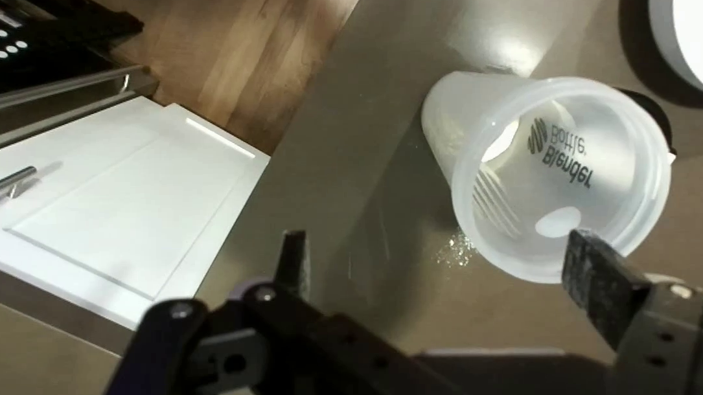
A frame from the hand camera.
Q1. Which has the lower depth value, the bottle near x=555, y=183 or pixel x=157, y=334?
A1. Pixel x=157, y=334.

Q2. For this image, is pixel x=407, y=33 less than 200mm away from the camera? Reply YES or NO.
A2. NO.

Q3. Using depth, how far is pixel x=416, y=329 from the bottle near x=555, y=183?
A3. 216mm.

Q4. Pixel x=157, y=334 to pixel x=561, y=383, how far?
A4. 80mm.

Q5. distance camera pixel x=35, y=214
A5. 575mm.

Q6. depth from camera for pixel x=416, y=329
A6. 446mm.

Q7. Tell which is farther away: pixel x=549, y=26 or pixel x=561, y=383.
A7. Pixel x=549, y=26.

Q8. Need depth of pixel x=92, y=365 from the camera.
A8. 459mm.

